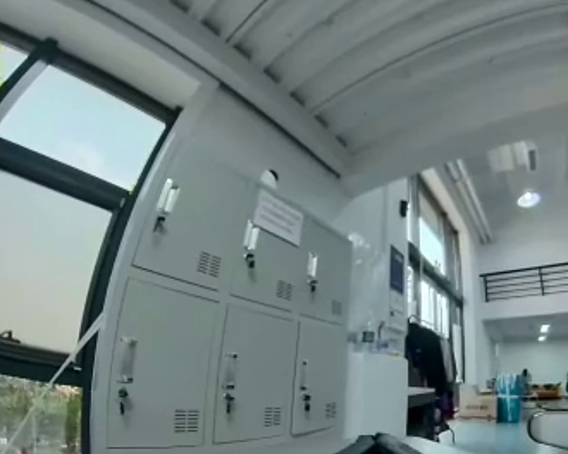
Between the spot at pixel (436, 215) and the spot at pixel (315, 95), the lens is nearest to the spot at pixel (315, 95).
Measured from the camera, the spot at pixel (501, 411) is 2.44m away.
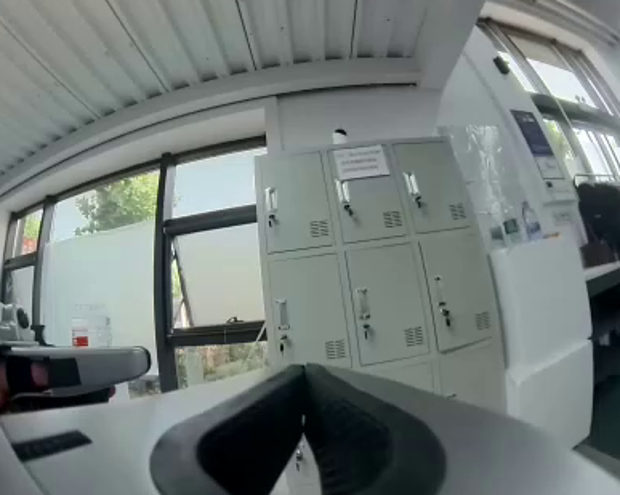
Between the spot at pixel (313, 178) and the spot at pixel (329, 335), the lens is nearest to the spot at pixel (329, 335).
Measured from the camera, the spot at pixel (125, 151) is 1.70m away.
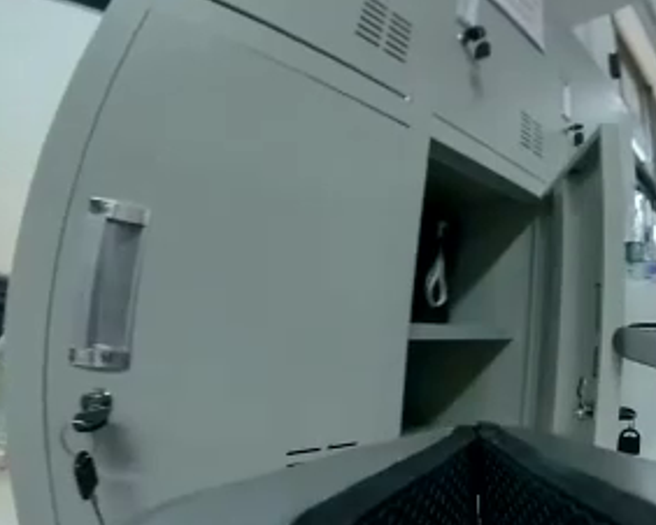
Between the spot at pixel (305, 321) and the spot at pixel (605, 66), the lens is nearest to the spot at pixel (305, 321).
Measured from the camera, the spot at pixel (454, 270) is 0.61m away.
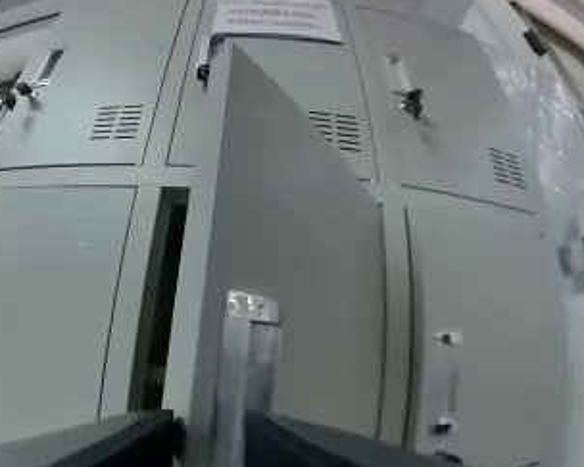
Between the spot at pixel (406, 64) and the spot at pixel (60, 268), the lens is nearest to the spot at pixel (60, 268).
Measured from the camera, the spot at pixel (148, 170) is 0.32m away.
